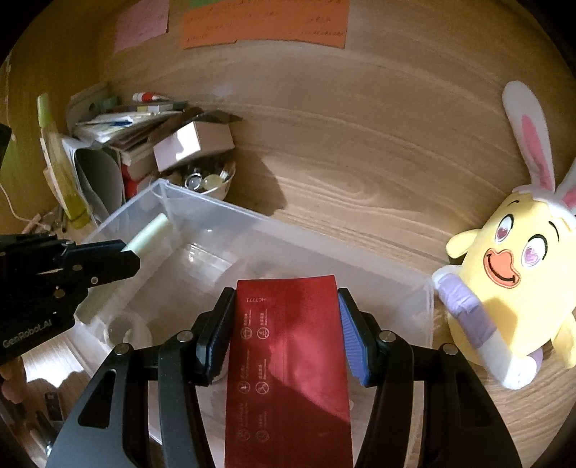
**Question:** Is pixel column 417, row 387 at a shallower depth than the wood-grain table at column 360, row 143?
a. No
b. Yes
**Answer:** b. Yes

**Question:** Pixel column 322, row 378 vs the bin at column 251, row 219: is the first one farther from the camera?
a. Yes
b. No
**Answer:** b. No

**Question:** Compare the depth of the red box at column 288, row 360 and pixel column 218, row 244; which is closer to the camera?
a. the red box at column 288, row 360
b. pixel column 218, row 244
**Answer:** a. the red box at column 288, row 360

**Question:** What's the camera's distance to pixel column 423, row 345?
a. 17.6cm
b. 51.0cm
c. 10.3cm
d. 30.0cm
**Answer:** c. 10.3cm

**Question:** camera distance: pixel column 108, row 242 less than pixel column 315, row 154?
a. No
b. Yes
**Answer:** b. Yes

**Question:** Let me know the depth of pixel column 417, row 169.
a. 6.1cm
b. 35.8cm
c. 19.9cm
d. 11.1cm
**Answer:** c. 19.9cm

**Question:** Now find how far the bin at column 251, row 219 is from the wood-grain table at column 360, row 143.
a. 14.1cm
b. 7.1cm
**Answer:** a. 14.1cm

